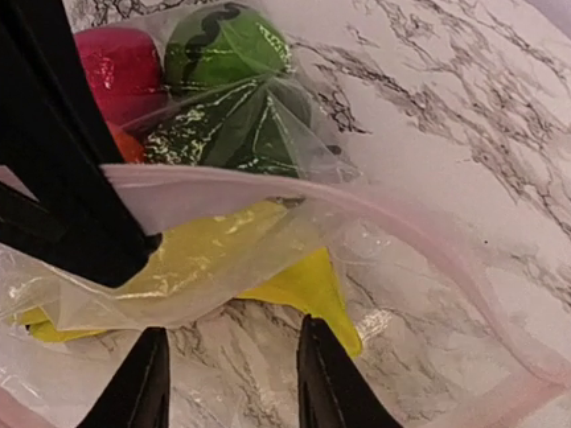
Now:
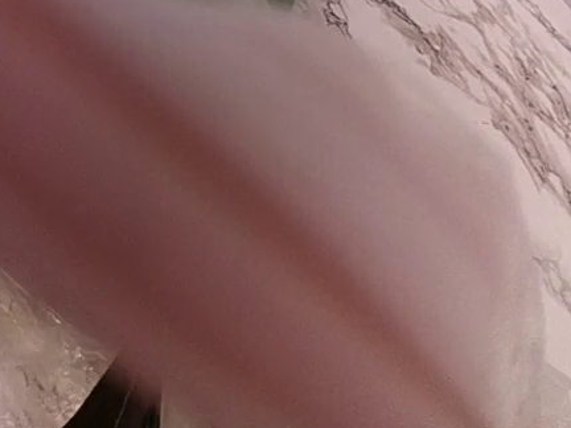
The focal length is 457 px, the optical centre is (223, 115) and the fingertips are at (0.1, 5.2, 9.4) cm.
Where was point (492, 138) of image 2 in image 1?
[473, 170]
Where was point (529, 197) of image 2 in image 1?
[507, 211]
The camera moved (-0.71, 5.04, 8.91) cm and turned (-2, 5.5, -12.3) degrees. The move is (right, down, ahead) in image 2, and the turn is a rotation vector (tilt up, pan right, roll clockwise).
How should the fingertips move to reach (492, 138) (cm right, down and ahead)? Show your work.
Match in image 1: (473, 170)
Lens distortion: large, but it has little effect on this depth
With the camera's turn undone = (473, 170) rotated by (2, -5.5, 12.3) degrees = (403, 197)
Shift in x = 403 − 492 = -89 px
Pixels from centre = 403 − 223 = 180 px
Depth = (focal length × move right − pixels from centre × move ahead) ÷ shift = (457 × (-0.71) − 180 × 8.91) ÷ (-89) = (-324.47 − 1603.8) ÷ (-89) = -1928.27 ÷ (-89) = 21.7 cm
Right of the camera ≈ 14.6 cm
Down from the camera ≈ 1.2 cm
From the fingertips = (right, down, depth) − fingertips = (14.6, 1.2, 21.7) − (0.1, 5.2, 9.4) = (14.5, -4.0, 12.3) cm
Would the fingertips close on that exact spot? no
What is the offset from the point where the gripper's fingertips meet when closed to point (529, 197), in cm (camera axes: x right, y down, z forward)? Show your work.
Match in image 1: (507, 211)
Lens distortion: large, but it has little effect on this depth
With the camera's turn undone = (507, 211) rotated by (2, -5.5, 12.3) degrees = (424, 240)
Shift in x = 424 − 529 = -105 px
Pixels from centre = 424 − 223 = 201 px
Depth = (focal length × move right − pixels from centre × move ahead) ÷ shift = (457 × (-0.71) − 201 × 8.91) ÷ (-105) = (-324.47 − 1790.91) ÷ (-105) = -2115.38 ÷ (-105) = 20.1 cm
Right of the camera ≈ 16.2 cm
Down from the camera ≈ 4.3 cm
From the fingertips = (right, down, depth) − fingertips = (16.2, 4.3, 20.1) − (0.1, 5.2, 9.4) = (16.1, -0.9, 10.7) cm
Would the fingertips close on that exact spot? no
